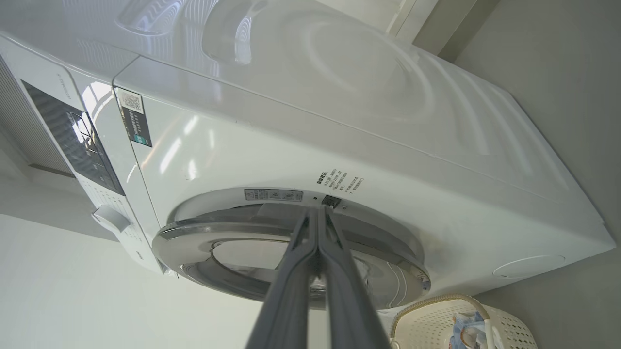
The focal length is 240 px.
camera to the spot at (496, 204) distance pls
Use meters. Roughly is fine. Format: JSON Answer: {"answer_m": 0.29}
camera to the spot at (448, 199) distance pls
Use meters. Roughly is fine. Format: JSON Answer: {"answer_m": 0.27}
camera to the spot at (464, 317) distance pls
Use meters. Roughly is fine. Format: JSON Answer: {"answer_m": 0.46}
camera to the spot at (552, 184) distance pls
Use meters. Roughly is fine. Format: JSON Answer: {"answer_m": 0.37}
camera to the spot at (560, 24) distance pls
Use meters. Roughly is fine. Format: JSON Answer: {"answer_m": 0.50}
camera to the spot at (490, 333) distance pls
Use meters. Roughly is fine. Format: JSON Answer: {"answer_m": 0.38}
